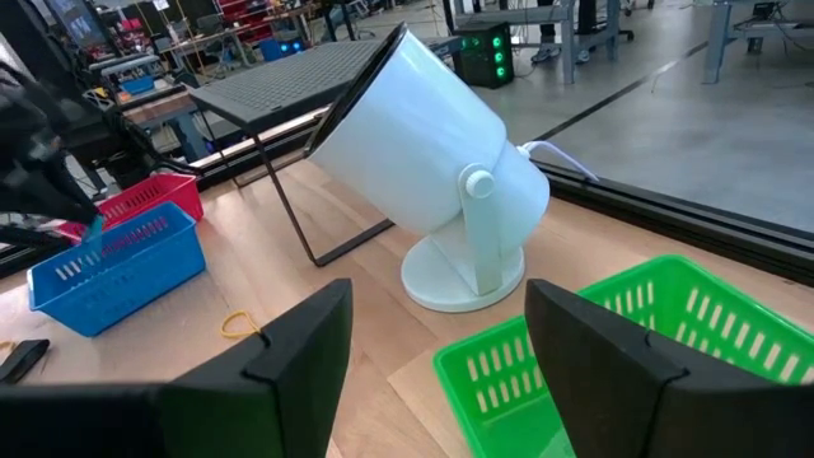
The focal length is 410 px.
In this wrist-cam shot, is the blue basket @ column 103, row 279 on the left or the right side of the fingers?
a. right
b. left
b.
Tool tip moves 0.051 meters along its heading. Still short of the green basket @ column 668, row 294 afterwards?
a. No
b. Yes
b.
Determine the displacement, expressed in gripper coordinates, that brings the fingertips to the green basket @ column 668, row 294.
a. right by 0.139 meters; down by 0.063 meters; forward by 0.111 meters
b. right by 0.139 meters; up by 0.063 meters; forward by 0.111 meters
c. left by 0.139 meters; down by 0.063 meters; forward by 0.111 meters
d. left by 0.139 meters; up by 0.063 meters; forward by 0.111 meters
a.
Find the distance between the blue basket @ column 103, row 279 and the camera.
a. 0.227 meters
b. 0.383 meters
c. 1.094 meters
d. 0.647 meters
b.
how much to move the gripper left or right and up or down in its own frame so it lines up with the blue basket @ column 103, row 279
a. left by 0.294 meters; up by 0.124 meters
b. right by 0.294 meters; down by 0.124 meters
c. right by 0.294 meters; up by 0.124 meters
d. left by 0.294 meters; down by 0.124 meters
d.
